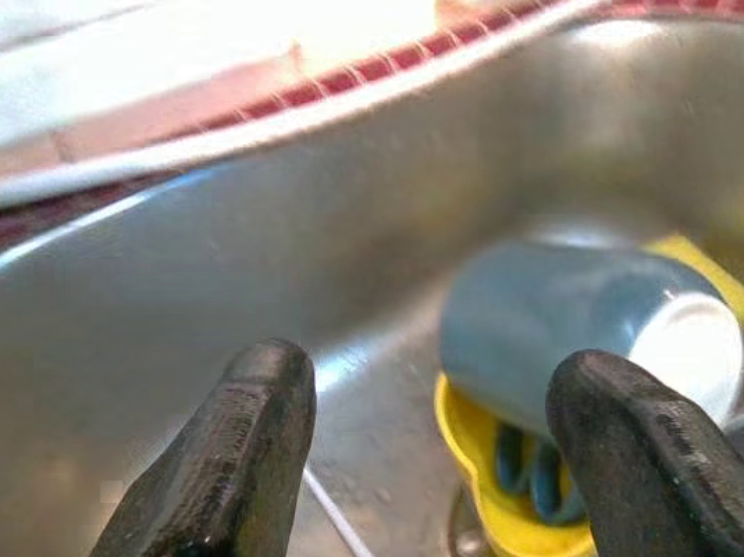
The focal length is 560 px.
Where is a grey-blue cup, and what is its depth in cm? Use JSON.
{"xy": [526, 304], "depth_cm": 20.1}
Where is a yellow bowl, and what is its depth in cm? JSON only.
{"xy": [536, 550], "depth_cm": 19.1}
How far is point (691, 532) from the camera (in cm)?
6.1
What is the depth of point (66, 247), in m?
0.21
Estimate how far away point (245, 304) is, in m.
0.26
